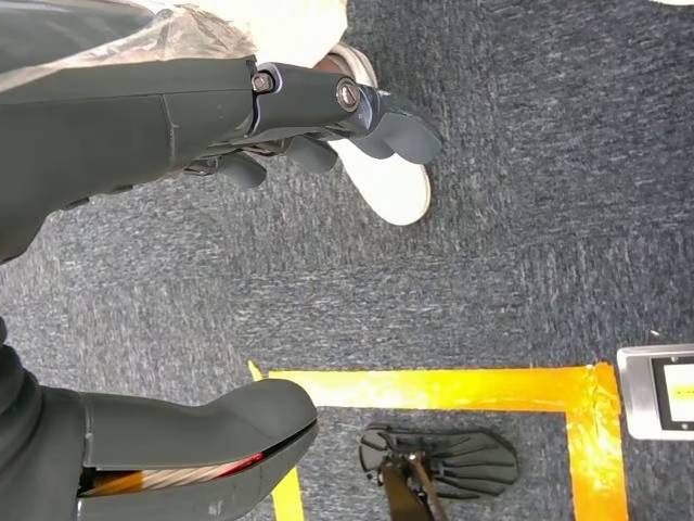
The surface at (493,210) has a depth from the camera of 65 cm.
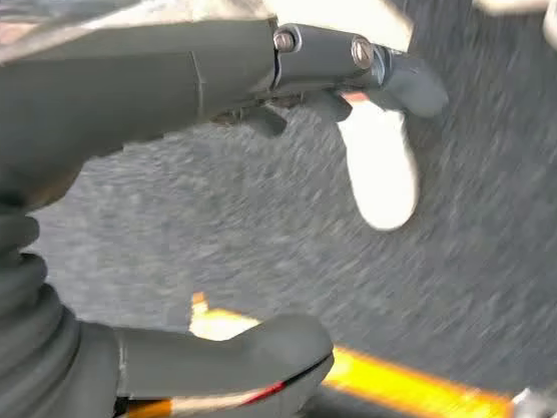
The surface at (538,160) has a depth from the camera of 60 cm.
